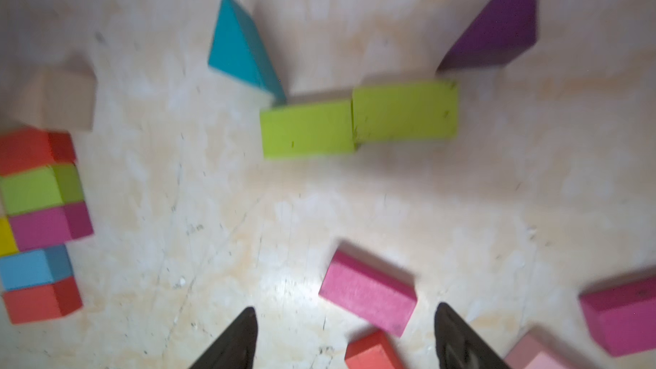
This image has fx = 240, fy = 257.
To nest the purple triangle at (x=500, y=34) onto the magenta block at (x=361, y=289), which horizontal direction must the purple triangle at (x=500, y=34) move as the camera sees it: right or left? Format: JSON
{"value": "left"}
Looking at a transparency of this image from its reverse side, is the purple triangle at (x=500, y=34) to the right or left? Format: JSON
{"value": "left"}
